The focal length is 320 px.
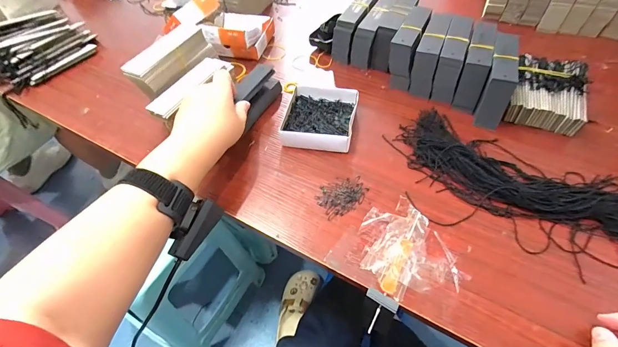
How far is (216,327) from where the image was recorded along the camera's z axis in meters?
0.904

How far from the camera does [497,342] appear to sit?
11.84 inches

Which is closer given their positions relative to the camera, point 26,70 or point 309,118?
point 309,118

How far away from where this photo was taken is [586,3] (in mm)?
581

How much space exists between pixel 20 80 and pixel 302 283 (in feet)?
2.762

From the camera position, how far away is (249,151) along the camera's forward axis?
0.462 meters

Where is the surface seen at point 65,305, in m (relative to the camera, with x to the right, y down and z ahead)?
(-0.177, 0.096, 0.235)

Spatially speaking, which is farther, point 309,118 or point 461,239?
point 309,118

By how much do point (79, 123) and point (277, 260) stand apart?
0.775 metres

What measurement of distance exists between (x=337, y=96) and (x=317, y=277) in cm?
69.4

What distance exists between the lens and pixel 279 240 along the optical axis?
14.81 inches

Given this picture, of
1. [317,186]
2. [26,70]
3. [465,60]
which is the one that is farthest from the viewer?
[26,70]

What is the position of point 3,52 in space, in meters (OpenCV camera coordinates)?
(-0.561, -0.222, 0.596)

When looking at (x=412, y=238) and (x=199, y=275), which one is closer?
(x=412, y=238)

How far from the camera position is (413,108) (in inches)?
20.01

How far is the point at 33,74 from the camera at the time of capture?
1.924 feet

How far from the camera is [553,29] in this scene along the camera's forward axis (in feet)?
2.065

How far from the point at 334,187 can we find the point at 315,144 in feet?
0.229

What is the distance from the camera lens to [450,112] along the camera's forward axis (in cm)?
49.7

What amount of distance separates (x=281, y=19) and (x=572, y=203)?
0.612 m

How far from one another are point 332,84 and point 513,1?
0.413m

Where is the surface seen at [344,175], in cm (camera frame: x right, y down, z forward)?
(4.7, 0.3, 42.8)

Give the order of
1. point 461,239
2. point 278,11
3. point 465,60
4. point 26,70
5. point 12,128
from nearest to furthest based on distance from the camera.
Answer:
point 461,239, point 465,60, point 26,70, point 278,11, point 12,128
